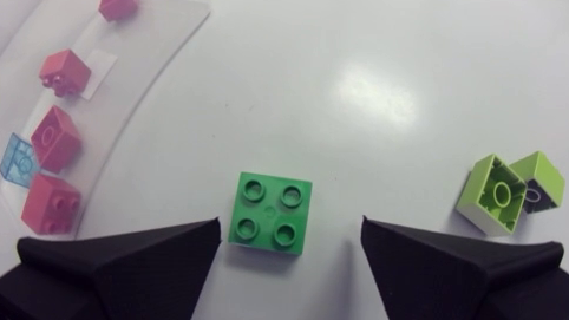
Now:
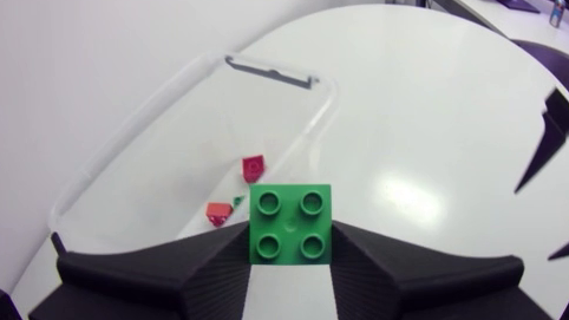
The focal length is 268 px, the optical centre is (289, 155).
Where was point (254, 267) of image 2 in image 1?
[97, 160]
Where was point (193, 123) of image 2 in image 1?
out of view
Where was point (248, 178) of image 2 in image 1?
[107, 14]
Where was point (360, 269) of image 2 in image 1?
on the gripper
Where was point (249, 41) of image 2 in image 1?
out of view
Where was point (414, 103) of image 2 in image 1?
out of view
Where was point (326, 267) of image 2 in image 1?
[225, 144]
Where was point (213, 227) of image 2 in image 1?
[56, 104]
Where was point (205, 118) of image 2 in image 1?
out of view
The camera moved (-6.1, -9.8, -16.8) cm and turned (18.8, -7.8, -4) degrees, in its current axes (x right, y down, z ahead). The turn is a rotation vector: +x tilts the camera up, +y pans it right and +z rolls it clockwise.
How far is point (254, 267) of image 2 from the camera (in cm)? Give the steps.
Same point in image 1: (97, 160)
Lens distortion: too large to triangulate
Depth by eye: about 31.6 cm
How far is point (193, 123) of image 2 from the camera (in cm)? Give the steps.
Same point in image 1: out of view, so can't triangulate
Depth by eye: about 32.0 cm
